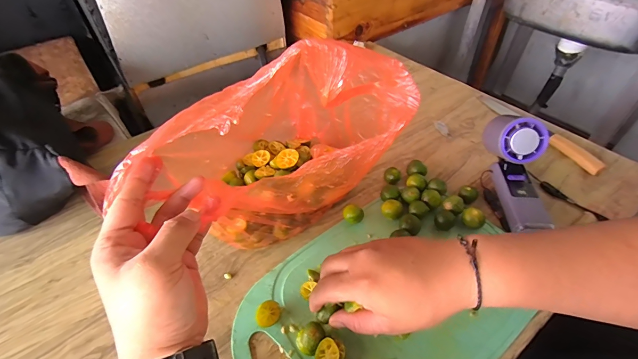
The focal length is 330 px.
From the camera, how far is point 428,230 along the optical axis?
1.359ft

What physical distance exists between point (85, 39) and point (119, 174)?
0.946m

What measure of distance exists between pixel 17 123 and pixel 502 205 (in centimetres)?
60.9

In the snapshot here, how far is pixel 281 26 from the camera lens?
0.837 metres

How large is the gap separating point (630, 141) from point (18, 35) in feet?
6.315

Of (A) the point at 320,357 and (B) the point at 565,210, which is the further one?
(B) the point at 565,210

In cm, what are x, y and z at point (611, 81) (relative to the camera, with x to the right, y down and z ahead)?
(99.3, -33.3, 113.1)

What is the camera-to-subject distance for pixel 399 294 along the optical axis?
270 mm

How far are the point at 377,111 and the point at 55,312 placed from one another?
1.390 ft

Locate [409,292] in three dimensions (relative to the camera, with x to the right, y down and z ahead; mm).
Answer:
(73, 91, 269)

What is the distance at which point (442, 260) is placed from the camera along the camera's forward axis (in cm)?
27.9

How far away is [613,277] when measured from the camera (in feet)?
0.843

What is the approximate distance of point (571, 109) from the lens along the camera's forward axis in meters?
1.272

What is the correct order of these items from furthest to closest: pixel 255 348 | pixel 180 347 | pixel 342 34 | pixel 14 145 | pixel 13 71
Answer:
pixel 342 34, pixel 13 71, pixel 14 145, pixel 255 348, pixel 180 347

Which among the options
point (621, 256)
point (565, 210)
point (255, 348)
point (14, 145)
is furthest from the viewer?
point (565, 210)

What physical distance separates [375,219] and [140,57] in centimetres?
59.7

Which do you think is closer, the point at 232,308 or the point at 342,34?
the point at 232,308

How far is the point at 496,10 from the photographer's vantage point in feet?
3.820

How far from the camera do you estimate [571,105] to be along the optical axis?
1.261 m

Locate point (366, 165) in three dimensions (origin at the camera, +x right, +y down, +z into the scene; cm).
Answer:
(5.1, -1.5, 36.0)

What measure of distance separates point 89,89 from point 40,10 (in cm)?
39.6

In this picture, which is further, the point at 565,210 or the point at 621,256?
the point at 565,210

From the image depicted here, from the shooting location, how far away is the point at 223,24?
75.9 cm
